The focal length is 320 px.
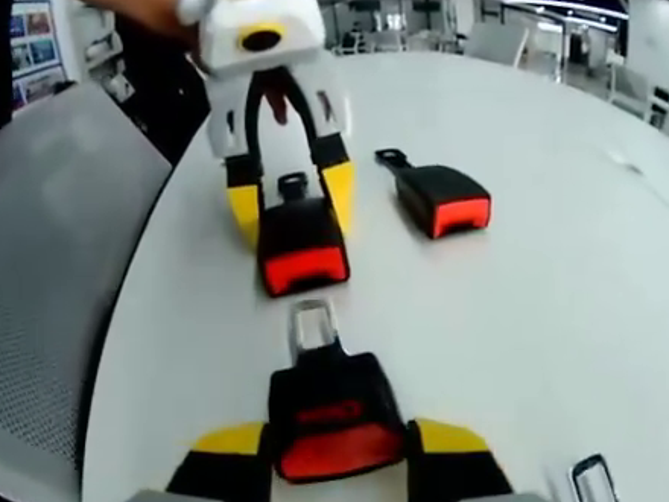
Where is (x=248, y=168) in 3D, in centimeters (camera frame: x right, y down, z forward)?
(-5.6, -5.5, 20.2)

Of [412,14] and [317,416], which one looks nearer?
[317,416]

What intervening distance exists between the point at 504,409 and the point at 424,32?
6119 mm

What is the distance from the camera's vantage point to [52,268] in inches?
6.88

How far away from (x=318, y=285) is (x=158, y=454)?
0.417 feet

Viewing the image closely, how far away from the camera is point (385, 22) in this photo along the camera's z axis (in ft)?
16.042

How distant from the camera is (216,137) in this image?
19.8 cm

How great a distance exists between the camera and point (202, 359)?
15.7cm

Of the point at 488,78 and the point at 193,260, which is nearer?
the point at 193,260

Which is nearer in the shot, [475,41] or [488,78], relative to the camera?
[488,78]

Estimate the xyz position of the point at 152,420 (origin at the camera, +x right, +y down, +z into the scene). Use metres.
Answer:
(-0.093, 0.084, 0.128)

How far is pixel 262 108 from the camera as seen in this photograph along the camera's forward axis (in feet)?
1.908

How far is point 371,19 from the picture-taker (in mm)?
4909

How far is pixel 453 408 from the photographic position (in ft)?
0.399

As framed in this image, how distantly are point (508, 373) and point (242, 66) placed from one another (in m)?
0.227

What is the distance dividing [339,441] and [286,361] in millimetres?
63

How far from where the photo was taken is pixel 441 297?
0.565ft

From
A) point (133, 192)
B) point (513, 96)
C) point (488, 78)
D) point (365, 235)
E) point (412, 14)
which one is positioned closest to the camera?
point (365, 235)

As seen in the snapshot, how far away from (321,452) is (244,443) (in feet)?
0.091

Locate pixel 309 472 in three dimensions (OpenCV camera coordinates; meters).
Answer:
(-0.009, 0.076, 0.092)

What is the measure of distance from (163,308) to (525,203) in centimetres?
29.2

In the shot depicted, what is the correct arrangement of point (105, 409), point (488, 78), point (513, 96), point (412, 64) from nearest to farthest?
point (105, 409)
point (513, 96)
point (488, 78)
point (412, 64)

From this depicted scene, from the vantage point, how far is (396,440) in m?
0.096
